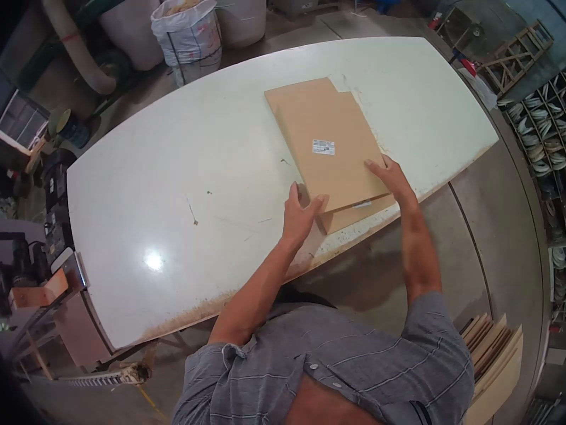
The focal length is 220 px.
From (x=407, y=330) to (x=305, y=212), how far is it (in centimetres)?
32.3

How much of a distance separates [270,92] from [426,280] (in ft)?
2.325

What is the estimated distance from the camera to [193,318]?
534 mm

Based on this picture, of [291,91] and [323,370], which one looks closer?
[323,370]

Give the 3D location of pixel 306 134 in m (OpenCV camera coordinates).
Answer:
(0.066, -0.225, 0.605)

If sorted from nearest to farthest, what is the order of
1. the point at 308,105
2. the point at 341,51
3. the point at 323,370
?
the point at 323,370 < the point at 308,105 < the point at 341,51

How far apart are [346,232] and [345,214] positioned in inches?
1.99

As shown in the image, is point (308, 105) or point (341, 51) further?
point (341, 51)

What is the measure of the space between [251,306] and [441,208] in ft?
5.625

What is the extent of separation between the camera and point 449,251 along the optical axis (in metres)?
1.436

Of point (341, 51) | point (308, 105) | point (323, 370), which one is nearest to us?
point (323, 370)

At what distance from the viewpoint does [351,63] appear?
70.9 cm

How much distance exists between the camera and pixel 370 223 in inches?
23.83

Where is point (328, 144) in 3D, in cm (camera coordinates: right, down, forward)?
(12.2, -18.4, 56.3)

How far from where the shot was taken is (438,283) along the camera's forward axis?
36.7 cm

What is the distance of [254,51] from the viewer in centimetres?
193.3

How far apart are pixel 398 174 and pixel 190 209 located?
23.05 inches

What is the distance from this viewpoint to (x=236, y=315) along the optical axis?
15.74 inches

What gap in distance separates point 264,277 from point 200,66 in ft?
6.043

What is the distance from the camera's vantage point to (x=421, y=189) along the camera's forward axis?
2.034 feet

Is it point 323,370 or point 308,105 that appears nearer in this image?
point 323,370

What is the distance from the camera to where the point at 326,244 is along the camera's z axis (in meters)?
0.589

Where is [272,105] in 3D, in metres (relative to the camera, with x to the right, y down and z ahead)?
(-0.038, -0.342, 0.645)
